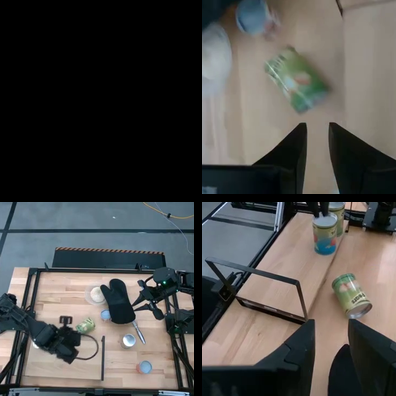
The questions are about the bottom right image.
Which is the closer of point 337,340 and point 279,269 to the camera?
point 337,340

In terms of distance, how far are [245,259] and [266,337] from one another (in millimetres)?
1501

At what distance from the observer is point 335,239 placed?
494 millimetres

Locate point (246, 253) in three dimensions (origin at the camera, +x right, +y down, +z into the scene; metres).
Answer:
(-0.522, -0.457, 1.848)

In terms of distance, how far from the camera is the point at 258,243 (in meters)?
1.915

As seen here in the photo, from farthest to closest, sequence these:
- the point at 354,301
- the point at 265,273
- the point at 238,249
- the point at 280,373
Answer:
the point at 238,249 → the point at 354,301 → the point at 265,273 → the point at 280,373

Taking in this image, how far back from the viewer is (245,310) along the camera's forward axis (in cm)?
50.3

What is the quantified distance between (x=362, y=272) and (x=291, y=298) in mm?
235

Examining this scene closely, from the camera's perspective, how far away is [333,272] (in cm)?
54.0

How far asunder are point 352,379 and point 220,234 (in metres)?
2.219

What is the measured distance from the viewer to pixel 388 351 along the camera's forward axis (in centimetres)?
6.4

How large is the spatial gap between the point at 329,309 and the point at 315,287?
0.232 feet

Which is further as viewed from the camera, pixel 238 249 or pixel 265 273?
pixel 238 249

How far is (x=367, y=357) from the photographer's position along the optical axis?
74 mm

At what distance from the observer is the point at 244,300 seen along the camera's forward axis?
0.475 metres

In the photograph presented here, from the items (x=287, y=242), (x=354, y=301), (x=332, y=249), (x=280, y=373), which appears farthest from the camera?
(x=287, y=242)

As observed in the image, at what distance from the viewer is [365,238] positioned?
606mm

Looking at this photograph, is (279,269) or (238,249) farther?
(238,249)

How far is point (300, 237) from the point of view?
581 mm

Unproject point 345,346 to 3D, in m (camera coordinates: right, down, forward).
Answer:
(0.086, 0.087, 0.324)

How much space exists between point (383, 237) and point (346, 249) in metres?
0.147

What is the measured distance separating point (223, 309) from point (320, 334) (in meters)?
0.275

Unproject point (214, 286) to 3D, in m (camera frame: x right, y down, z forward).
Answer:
(-0.219, -0.033, 0.491)
